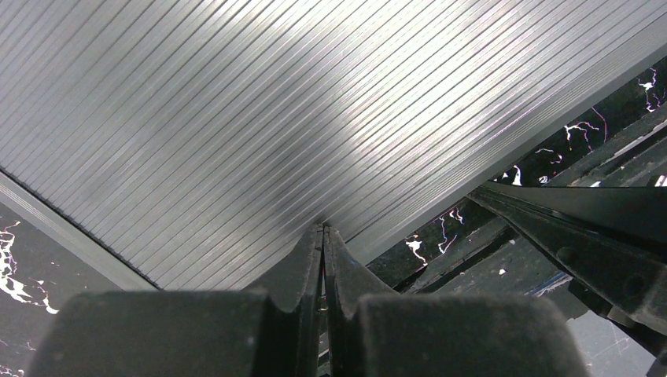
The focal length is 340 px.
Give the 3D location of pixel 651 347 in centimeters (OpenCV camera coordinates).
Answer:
(13.8, 6.6, 14.3)

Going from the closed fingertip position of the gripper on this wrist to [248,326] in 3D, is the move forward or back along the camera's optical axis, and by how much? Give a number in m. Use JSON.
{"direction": "back", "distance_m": 0.117}

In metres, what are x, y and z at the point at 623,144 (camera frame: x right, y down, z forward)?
(0.224, -0.036, 0.254)

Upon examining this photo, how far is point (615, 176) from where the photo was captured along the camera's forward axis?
0.266 meters

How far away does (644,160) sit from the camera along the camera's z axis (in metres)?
0.262

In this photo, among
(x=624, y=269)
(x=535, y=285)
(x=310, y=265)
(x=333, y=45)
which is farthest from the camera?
(x=535, y=285)

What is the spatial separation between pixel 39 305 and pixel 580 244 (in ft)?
1.219

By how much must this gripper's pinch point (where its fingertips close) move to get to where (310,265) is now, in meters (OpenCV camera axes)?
(-0.002, 0.003, -0.053)

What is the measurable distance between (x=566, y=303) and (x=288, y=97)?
0.312 m

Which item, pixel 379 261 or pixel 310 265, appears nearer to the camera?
pixel 310 265

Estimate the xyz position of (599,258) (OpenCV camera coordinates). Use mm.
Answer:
(114, 28, 141)

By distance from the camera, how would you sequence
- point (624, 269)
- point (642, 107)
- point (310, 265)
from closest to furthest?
point (310, 265), point (624, 269), point (642, 107)

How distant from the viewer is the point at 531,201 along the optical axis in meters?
0.178

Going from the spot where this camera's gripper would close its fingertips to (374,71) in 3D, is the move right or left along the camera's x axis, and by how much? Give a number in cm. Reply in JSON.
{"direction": "right", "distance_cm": 2.6}

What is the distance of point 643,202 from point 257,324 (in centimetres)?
16.7

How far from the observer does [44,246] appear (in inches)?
9.83

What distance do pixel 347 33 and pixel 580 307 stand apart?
32.5 cm

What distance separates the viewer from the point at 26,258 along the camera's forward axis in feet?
0.830

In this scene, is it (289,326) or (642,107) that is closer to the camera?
(289,326)

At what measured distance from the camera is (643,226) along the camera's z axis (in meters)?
0.130

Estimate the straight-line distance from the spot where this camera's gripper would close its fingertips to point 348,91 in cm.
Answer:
7.6

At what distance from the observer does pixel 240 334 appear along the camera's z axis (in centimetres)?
3.2

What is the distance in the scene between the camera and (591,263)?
14.3 centimetres

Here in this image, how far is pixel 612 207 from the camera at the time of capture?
0.145 metres

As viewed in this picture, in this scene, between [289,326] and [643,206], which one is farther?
[643,206]

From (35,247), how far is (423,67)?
29.6cm
